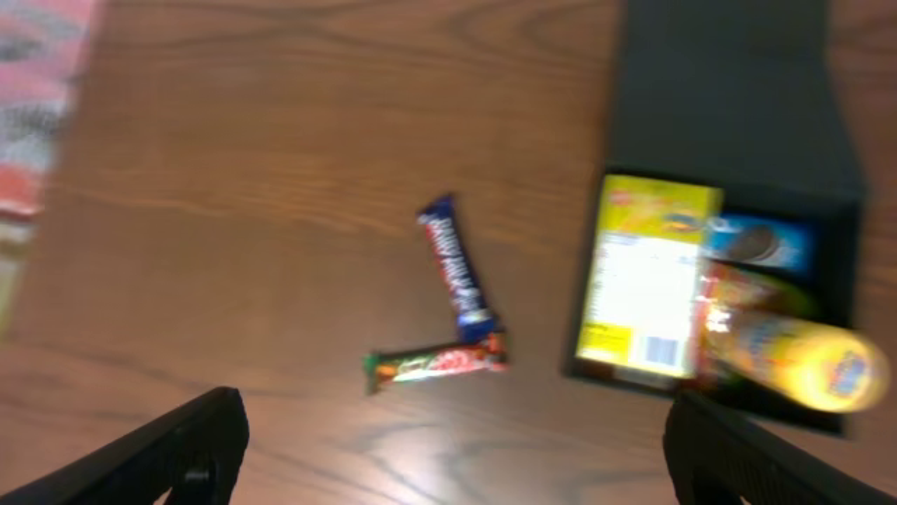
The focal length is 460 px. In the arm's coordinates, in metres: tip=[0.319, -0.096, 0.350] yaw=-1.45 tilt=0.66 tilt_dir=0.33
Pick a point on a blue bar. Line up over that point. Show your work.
Blue bar: at (456, 267)
Where the gripper would land: (510, 356)
Error right in the image: about -0.051 m
Error up in the image: about 0.087 m
Image right, in the arm's axes = (cos(yaw), sin(yaw)) = (cos(-1.45), sin(-1.45)) = (0.121, -0.993)
Image up, in the arm's axes = (-sin(yaw), cos(yaw)) = (0.993, 0.121)
Move = error right * image right + error up * image up = -0.051 * (0.121, -0.993) + 0.087 * (0.993, 0.121) = (0.080, 0.061) m
Goal = tip + move = (0.319, -0.096) + (0.080, 0.061) = (0.399, -0.035) m
Length of the move = sqrt(0.080^2 + 0.061^2) = 0.101 m
Lined up before the move (within 0.02 m)? 0.101 >= 0.02, so no
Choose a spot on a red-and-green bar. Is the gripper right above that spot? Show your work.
Red-and-green bar: at (436, 366)
Where the gripper would land: (510, 356)
Error right in the image: about -0.070 m
Error up in the image: about -0.010 m
Image right, in the arm's axes = (cos(yaw), sin(yaw)) = (cos(-1.45), sin(-1.45)) = (0.121, -0.993)
Image up, in the arm's axes = (-sin(yaw), cos(yaw)) = (0.993, 0.121)
Move = error right * image right + error up * image up = -0.070 * (0.121, -0.993) + (-0.010) * (0.993, 0.121) = (-0.018, 0.068) m
Goal = tip + move = (0.319, -0.096) + (-0.018, 0.068) = (0.301, -0.028) m
Length of the move = sqrt((-0.018)^2 + 0.068^2) = 0.070 m
Lined up (within 0.02 m)? 0.070 >= 0.02, so no
